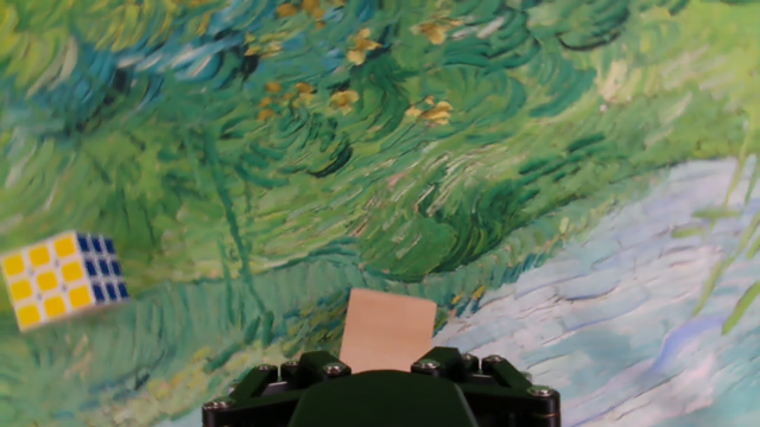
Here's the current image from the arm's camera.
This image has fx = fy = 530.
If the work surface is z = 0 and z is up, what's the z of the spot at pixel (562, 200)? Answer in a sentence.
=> It's 0.0 cm up.
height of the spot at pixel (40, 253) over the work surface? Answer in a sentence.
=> It's 5.6 cm up.
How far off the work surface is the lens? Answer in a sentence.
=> It's 43.2 cm up.
